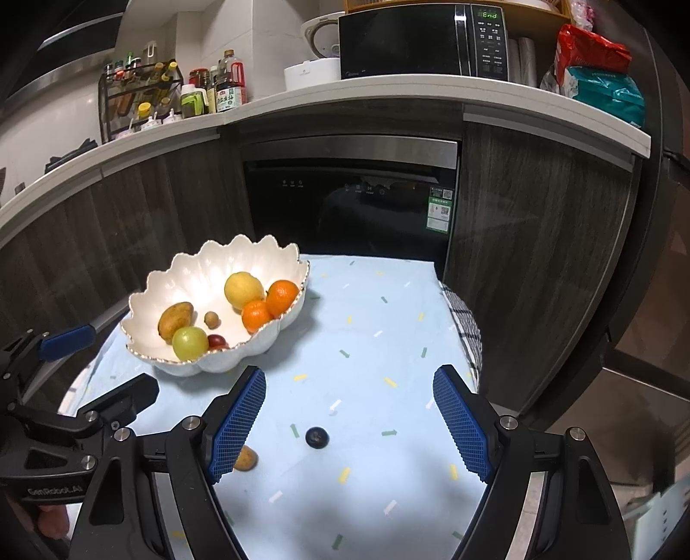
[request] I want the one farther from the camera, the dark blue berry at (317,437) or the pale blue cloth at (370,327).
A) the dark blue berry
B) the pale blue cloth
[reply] B
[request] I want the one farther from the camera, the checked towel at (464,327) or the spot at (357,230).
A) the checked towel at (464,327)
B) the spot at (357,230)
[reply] B
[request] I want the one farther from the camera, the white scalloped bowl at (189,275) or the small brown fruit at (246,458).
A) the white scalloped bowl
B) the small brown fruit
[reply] A
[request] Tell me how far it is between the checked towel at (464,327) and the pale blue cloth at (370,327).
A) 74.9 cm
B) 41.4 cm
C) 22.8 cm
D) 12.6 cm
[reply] D
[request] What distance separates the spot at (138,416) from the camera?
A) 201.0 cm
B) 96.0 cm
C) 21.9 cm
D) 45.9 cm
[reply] C
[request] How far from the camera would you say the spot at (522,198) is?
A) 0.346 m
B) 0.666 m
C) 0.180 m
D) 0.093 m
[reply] A
